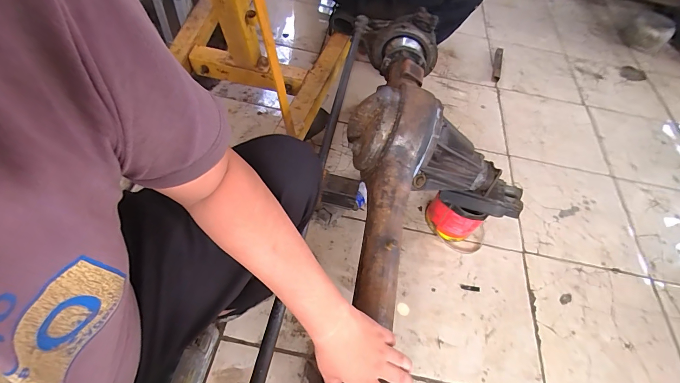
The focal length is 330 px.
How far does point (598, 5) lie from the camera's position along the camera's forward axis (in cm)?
148.8

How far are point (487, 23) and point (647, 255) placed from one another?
1.11 m

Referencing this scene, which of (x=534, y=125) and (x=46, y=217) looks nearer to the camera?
(x=46, y=217)

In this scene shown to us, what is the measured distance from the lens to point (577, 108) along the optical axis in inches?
51.56

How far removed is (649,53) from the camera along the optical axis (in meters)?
1.42

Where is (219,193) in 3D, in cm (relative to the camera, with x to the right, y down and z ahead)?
(-13.6, 0.2, 37.6)

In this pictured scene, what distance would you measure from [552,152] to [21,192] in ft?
4.53

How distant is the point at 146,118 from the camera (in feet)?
0.74

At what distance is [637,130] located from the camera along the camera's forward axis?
1.25 metres

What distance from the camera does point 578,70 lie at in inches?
54.62

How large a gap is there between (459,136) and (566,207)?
0.57m

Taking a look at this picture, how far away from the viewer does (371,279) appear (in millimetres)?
583

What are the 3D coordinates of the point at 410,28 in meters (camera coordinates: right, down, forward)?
(0.187, -0.433, 0.887)

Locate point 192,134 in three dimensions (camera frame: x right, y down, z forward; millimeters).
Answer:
(-122, -47, 276)

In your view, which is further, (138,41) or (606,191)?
(606,191)

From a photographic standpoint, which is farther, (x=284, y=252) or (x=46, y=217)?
(x=284, y=252)

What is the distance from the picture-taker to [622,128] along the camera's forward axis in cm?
126.4

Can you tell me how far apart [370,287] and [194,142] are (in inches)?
15.73

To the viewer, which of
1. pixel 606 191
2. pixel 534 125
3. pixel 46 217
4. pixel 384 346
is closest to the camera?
pixel 46 217

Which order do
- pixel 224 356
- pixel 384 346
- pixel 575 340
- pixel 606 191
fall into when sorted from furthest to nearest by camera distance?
pixel 606 191
pixel 575 340
pixel 224 356
pixel 384 346

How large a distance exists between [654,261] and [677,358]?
0.889 ft

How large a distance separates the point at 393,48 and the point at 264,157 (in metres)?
0.63

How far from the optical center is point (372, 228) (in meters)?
0.64
